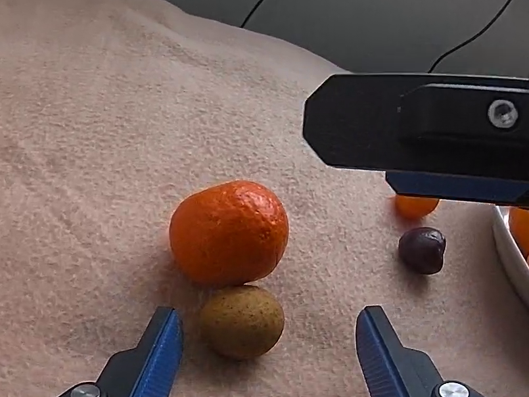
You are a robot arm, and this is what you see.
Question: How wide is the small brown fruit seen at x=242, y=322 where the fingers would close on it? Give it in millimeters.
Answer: 27 millimeters

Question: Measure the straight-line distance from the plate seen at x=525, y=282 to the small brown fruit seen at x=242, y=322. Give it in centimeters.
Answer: 15.9 centimeters

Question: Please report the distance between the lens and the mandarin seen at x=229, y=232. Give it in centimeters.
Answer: 12.3 centimeters

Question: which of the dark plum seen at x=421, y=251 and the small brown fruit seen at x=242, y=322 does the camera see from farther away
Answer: the dark plum

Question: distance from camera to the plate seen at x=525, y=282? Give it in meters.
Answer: 0.184 meters

